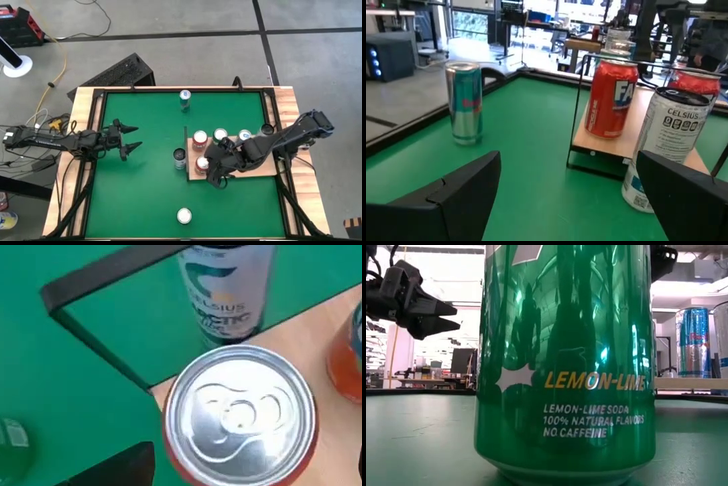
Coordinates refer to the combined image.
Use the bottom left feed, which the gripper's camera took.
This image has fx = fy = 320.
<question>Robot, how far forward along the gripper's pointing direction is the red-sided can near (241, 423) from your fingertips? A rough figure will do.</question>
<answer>10mm.</answer>
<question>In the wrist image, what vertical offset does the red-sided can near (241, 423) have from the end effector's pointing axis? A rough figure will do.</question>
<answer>8mm up.</answer>
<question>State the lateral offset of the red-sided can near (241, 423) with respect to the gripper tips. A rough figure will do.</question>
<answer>7mm to the left.</answer>
